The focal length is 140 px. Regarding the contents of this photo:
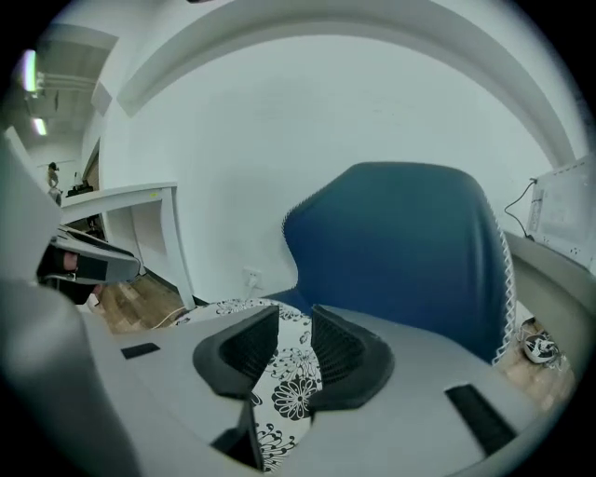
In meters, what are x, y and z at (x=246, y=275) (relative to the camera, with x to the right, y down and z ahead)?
(-0.216, 0.160, 0.551)

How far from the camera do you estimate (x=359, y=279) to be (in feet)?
1.071

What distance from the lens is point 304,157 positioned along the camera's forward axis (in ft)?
1.286

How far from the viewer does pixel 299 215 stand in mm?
365

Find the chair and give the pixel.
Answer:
(391, 243)

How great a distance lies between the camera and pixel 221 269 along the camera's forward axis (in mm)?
583

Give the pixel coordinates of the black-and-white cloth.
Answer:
[289,392]

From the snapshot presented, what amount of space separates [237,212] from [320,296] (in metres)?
0.401

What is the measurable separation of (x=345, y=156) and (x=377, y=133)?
0.122 m

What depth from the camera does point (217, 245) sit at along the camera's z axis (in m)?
0.552

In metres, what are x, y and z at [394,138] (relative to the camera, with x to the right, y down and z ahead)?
(0.278, -0.285, 0.312)

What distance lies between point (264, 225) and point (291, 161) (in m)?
0.229

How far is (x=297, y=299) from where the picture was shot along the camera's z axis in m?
0.398

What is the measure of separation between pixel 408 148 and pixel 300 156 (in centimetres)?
32.6

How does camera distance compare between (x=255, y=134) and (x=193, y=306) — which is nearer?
(x=255, y=134)

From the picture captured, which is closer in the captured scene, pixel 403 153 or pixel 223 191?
pixel 403 153

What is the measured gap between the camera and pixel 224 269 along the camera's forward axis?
576 mm

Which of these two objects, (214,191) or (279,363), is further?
(214,191)

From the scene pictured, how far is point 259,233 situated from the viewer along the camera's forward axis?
19.28 inches
